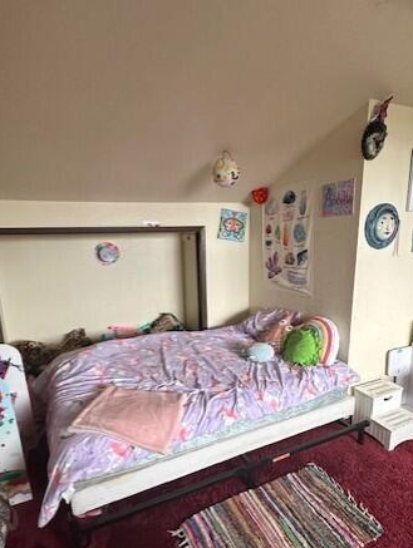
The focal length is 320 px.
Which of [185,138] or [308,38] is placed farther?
[185,138]

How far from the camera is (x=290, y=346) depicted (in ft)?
7.02

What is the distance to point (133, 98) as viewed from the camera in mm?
1765

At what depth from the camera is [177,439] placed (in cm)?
152

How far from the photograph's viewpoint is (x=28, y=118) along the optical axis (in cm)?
180

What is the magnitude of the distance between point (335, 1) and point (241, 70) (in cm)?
47

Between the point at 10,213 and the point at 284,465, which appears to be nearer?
the point at 284,465

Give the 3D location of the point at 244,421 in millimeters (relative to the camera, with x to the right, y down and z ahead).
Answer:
(209, 815, 1692)

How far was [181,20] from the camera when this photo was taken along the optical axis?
4.67 ft

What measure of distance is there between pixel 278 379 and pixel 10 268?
2.42 meters

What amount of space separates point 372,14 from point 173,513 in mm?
2517

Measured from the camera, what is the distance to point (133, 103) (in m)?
1.80

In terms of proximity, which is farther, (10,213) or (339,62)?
(10,213)

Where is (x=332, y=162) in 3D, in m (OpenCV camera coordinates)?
(0.87, -0.75, 2.26)

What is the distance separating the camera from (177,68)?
5.37ft

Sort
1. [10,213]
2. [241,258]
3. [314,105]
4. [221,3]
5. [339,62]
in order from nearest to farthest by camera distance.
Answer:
[221,3] < [339,62] < [314,105] < [10,213] < [241,258]

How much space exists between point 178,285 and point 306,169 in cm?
169

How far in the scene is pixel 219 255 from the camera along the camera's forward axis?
3179 mm

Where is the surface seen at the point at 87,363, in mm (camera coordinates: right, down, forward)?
(-792, 607, 2146)

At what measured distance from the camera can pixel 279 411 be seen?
5.86 feet

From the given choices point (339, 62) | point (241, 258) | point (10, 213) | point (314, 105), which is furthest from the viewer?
point (241, 258)

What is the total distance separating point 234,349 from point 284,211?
1.22 metres

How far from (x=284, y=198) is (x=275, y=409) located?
170 cm
